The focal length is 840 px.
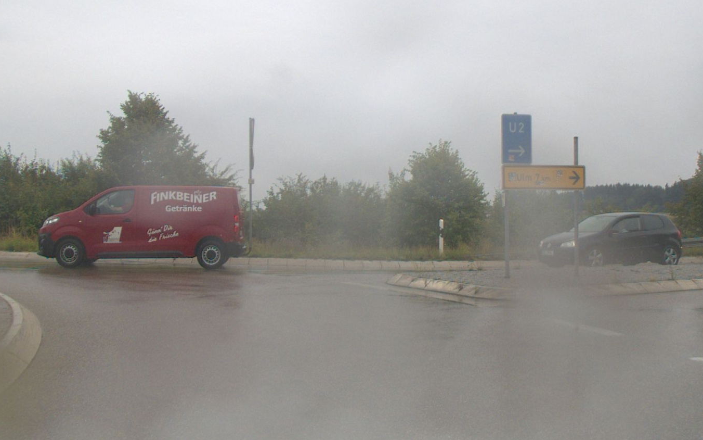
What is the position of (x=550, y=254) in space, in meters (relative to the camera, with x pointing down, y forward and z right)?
(0.89, 22.50, 5.34)

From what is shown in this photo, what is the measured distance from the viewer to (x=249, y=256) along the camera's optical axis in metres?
20.3

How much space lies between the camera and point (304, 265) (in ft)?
73.3

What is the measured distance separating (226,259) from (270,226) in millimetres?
11159

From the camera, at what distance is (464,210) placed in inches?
1227

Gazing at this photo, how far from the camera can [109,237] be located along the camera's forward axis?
19.7 metres

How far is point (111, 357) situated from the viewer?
824 centimetres

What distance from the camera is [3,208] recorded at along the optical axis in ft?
103

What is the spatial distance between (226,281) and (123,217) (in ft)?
9.23

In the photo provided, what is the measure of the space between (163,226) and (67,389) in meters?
13.2

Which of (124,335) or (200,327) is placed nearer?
(124,335)

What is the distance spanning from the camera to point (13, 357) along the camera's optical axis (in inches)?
290

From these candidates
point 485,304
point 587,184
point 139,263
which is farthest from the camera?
point 139,263

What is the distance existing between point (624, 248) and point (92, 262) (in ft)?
38.7

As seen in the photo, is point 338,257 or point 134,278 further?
point 338,257

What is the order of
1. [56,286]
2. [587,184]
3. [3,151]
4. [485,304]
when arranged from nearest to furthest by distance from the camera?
[485,304], [56,286], [587,184], [3,151]

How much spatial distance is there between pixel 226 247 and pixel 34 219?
43.4 feet

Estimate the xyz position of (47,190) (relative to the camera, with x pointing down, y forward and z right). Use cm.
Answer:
(-118, 3502, -1271)

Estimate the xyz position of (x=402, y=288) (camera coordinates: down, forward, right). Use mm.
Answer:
(1236, 15975, 969)

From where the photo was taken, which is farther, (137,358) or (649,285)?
(649,285)

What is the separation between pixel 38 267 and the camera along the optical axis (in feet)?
82.1

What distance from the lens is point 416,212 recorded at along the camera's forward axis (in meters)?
32.3

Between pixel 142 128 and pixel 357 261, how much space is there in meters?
10.9
